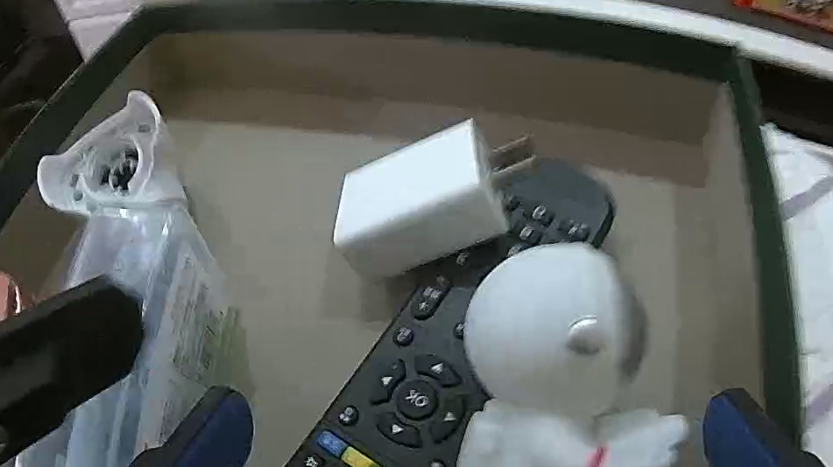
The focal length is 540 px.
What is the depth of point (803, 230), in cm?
19.5
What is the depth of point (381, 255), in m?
0.17
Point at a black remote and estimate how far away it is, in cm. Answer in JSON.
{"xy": [433, 378], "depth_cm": 14.7}
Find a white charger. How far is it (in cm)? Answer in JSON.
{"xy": [424, 198], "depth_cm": 15.9}
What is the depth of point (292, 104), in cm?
24.1
